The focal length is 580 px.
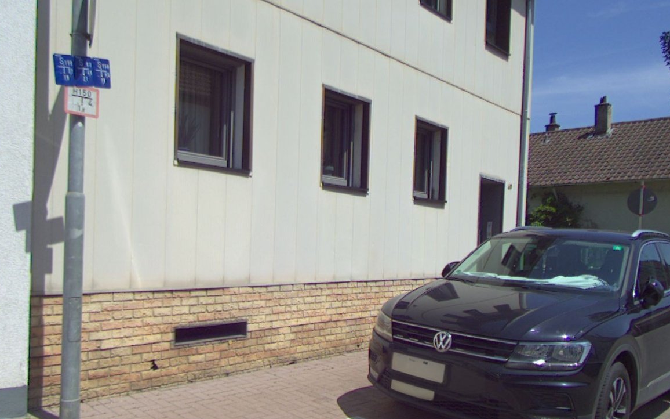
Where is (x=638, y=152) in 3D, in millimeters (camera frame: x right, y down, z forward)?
(10500, -1844, 21812)

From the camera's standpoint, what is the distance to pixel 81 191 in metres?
4.40

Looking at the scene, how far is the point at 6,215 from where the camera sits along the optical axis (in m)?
3.89

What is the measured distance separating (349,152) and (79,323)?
4206mm

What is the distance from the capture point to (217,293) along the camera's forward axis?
17.9 feet

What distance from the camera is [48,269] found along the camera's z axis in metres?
4.17

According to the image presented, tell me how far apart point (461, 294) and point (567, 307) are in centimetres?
73

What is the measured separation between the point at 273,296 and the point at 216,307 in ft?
2.61

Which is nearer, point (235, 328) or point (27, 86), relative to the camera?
point (27, 86)

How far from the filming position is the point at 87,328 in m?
4.38

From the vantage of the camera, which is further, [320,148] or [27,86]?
[320,148]

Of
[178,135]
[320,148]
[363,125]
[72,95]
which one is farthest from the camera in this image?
[363,125]

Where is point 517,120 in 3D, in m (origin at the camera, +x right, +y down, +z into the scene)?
(3.27, -1.53, 11.09)

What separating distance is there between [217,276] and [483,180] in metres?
6.74

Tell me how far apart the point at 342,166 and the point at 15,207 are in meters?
4.38

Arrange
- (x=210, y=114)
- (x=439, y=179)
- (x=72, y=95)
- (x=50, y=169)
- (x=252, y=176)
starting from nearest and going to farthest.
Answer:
(x=72, y=95)
(x=50, y=169)
(x=252, y=176)
(x=210, y=114)
(x=439, y=179)

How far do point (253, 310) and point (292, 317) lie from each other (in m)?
0.62

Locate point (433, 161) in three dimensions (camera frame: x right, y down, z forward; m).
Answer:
(1.48, -0.70, 9.19)

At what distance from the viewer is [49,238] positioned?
417cm

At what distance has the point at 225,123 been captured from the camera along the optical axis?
234 inches

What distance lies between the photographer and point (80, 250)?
4.37 m

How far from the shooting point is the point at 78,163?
14.4 feet

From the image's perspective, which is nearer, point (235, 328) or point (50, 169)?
point (50, 169)
